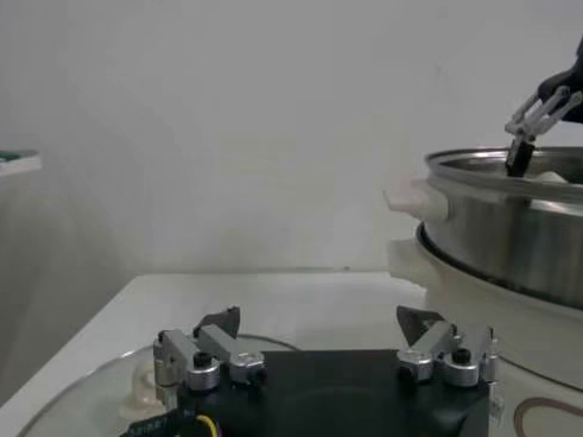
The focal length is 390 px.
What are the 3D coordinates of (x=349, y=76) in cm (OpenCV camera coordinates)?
(8.9, -21.6, 59.8)

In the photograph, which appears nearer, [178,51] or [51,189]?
[178,51]

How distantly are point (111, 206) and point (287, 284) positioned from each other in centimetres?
32.5

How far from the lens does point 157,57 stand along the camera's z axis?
0.599 m

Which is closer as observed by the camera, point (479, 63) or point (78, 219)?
point (479, 63)

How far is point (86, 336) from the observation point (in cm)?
48.5

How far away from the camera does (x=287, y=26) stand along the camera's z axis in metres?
0.583

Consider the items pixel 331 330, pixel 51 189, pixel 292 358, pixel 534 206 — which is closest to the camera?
pixel 292 358

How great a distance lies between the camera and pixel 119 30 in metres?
0.591

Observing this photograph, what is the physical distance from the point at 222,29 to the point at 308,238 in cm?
34.8

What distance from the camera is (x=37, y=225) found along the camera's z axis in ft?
2.200

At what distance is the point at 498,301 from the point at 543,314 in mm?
27

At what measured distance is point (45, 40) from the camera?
23.54 inches

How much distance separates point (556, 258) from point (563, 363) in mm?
68

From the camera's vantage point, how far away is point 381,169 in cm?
63.0

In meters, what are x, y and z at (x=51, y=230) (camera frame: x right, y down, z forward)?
(-0.412, 0.021, 0.672)

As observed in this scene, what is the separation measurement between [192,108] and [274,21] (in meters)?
0.179

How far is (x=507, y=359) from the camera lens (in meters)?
0.263

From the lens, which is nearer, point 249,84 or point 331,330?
point 331,330

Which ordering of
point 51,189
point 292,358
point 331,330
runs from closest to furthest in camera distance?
point 292,358, point 331,330, point 51,189

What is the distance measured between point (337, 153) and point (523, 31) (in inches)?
12.74

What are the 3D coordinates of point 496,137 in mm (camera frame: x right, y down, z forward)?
(324, -128, 613)

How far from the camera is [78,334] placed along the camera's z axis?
491mm
